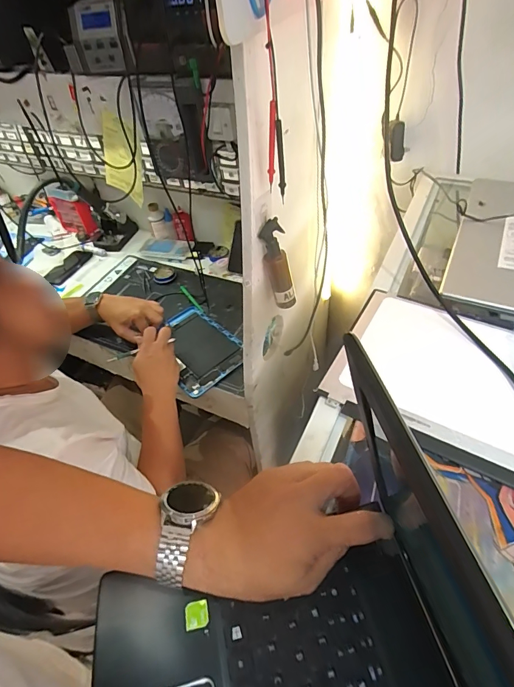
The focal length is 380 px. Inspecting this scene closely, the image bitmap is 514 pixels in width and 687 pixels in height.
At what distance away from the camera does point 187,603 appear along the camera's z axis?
12.34 inches

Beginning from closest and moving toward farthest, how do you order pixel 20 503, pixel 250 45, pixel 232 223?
pixel 20 503
pixel 250 45
pixel 232 223

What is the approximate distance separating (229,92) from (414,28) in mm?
383

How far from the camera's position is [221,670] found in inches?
11.23

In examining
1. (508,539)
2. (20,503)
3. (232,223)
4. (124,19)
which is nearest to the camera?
(20,503)

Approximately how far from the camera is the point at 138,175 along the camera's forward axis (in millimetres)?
704

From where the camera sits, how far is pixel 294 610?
30.5cm

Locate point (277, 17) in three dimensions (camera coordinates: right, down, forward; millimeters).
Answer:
(27, -429, 503)

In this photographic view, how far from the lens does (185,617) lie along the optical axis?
0.31 m

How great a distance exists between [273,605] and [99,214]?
3.767ft

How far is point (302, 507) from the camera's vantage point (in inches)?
11.11

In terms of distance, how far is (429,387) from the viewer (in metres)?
0.45

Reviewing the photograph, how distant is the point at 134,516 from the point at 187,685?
124 mm

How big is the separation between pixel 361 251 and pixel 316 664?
920mm

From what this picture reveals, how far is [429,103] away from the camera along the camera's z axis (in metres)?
0.76

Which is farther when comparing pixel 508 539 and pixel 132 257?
pixel 132 257

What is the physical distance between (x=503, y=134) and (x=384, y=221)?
28.5cm

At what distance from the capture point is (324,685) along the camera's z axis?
27.4cm

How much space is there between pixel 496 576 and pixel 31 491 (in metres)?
0.39

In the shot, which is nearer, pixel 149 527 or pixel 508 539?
pixel 149 527

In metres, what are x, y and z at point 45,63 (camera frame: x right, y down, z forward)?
(-0.363, -0.481, 0.651)

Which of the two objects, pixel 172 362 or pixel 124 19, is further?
pixel 172 362

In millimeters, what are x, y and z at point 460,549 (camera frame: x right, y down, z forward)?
(184, 186, 349)
